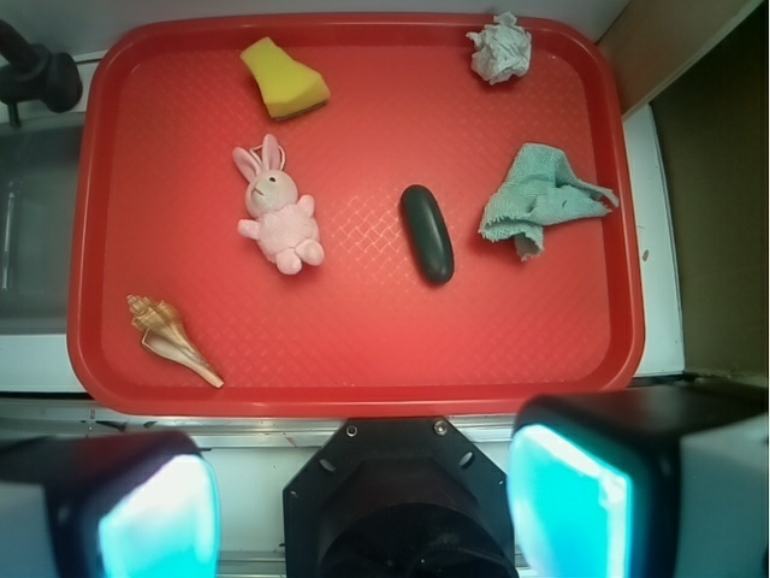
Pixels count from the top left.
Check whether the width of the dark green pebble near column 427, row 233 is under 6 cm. yes
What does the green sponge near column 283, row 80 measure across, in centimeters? roughly 4 cm
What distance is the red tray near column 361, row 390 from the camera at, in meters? roughly 0.27 m
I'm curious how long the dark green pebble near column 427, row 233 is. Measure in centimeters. roughly 7 cm
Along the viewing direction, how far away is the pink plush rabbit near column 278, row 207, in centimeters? roughly 25 cm
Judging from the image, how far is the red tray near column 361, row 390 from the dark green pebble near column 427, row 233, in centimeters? roughly 11 cm
